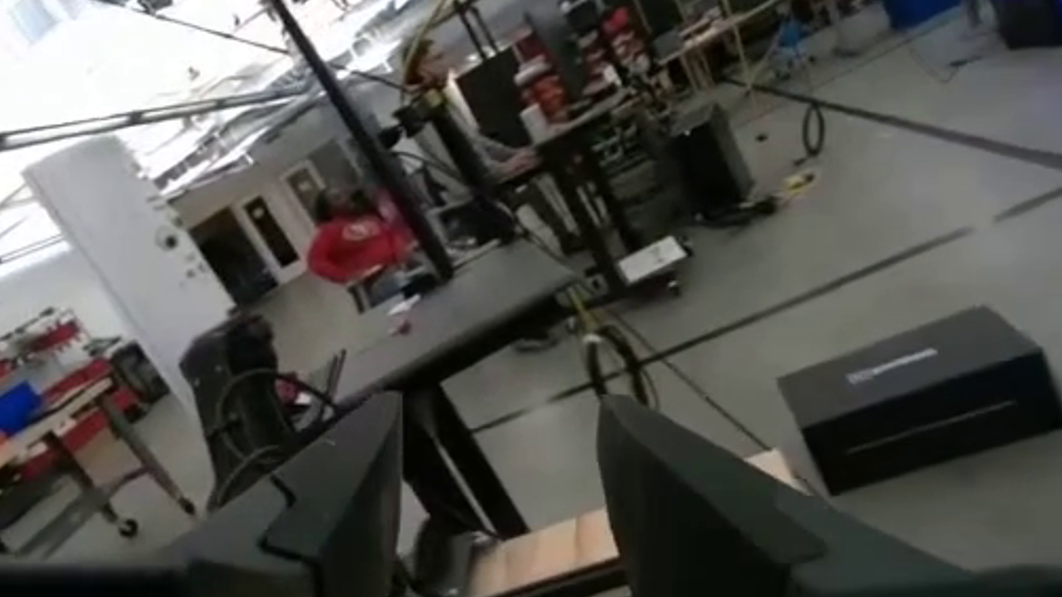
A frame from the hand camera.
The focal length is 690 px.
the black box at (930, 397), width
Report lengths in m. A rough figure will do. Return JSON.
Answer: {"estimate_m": 0.3}
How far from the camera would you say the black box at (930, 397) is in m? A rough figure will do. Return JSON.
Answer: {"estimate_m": 1.6}
